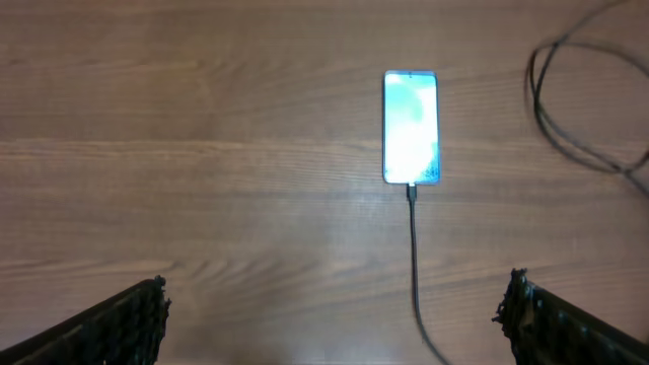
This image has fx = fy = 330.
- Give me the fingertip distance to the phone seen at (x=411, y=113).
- 40.0cm
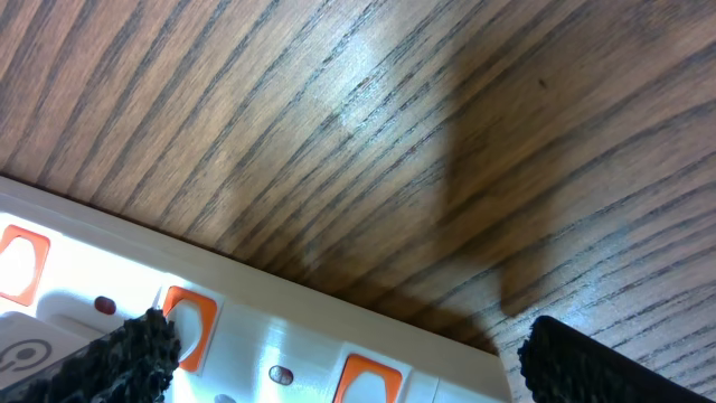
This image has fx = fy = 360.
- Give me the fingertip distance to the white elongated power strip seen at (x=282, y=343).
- 1.9cm
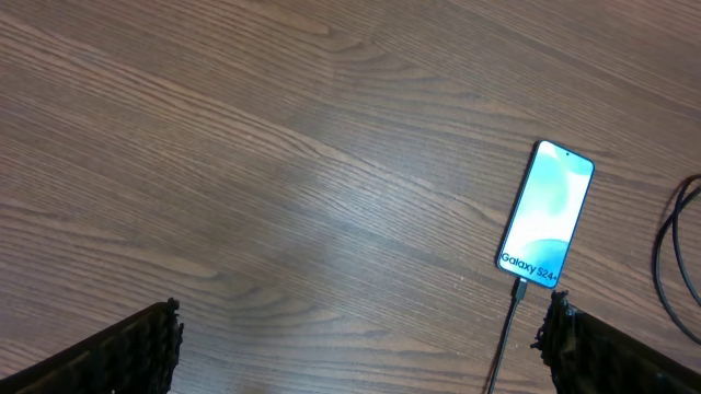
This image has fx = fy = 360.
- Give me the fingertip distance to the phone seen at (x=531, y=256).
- 36.1cm
